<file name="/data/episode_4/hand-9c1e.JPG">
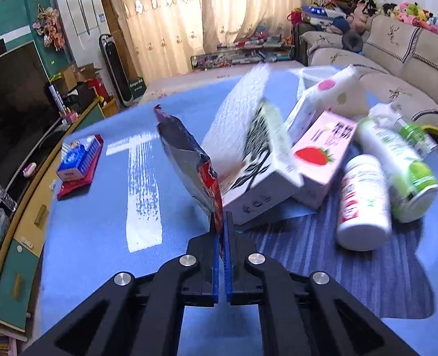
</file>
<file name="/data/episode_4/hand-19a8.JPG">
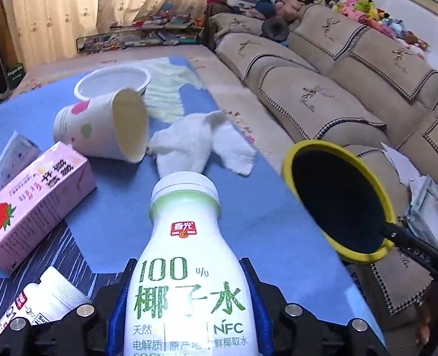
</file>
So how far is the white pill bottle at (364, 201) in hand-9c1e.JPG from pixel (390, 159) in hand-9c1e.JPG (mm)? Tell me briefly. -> Straight line: 68 mm.
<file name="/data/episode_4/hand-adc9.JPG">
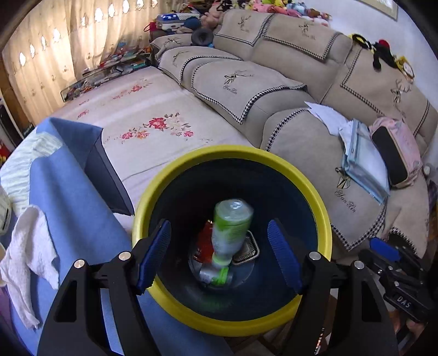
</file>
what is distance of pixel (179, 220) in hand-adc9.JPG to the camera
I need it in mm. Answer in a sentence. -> It's about 247 mm away.
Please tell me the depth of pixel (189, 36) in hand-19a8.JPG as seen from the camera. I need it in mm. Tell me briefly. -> About 2082 mm.
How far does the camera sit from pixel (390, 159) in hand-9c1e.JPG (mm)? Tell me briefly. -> Somewhere near 148 mm.
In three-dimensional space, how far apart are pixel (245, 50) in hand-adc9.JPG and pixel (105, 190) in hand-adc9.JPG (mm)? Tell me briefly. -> 1522 mm or so.
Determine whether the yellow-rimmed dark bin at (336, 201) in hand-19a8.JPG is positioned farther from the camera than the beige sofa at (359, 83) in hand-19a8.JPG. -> no
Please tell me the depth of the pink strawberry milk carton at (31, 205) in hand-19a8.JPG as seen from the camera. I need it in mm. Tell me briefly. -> 136 mm, roughly.
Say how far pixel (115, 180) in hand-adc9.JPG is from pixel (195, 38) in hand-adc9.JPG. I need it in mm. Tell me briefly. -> Somewhere around 1742 mm.
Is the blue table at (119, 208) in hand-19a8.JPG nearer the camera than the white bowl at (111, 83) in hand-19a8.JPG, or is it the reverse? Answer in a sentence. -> The blue table is in front.
